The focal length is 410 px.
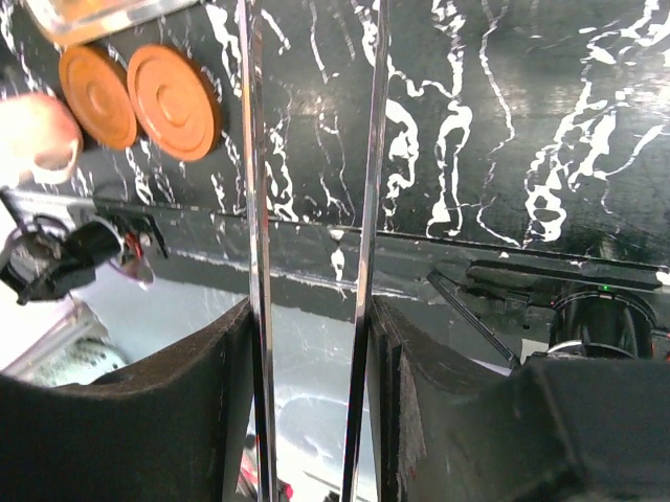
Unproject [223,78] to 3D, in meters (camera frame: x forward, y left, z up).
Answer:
(0.360, 0.099, 0.155)

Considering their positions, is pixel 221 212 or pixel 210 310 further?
pixel 210 310

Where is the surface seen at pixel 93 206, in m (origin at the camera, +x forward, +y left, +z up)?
(0.596, 0.353, 0.071)

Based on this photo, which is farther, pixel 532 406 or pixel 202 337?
pixel 202 337

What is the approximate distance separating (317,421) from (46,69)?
58.9 cm

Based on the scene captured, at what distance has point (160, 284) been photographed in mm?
634

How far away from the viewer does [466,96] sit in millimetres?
273

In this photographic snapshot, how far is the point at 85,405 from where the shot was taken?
4.4 cm

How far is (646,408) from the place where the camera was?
0.104 feet

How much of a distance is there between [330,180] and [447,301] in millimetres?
151

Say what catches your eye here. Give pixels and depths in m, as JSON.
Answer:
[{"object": "pink cup", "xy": [38, 136], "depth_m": 0.459}]

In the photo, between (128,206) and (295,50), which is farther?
(128,206)

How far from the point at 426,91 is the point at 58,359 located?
35.63 inches

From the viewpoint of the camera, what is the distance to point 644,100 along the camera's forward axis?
0.229m

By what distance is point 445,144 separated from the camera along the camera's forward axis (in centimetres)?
29.8

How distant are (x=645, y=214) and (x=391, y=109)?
7.17 inches

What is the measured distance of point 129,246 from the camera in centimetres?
59.7

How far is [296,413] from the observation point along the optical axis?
2.157ft
